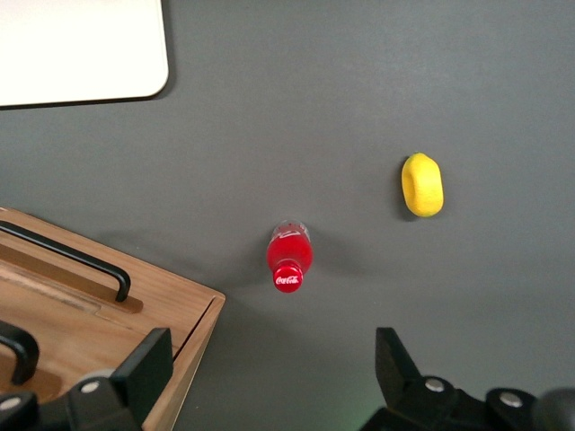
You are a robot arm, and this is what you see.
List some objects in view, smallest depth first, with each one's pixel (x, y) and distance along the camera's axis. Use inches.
- wooden drawer cabinet: [75, 317], 12.7 in
- red Coca-Cola bottle: [289, 251], 14.2 in
- white rectangular board: [51, 51], 17.9 in

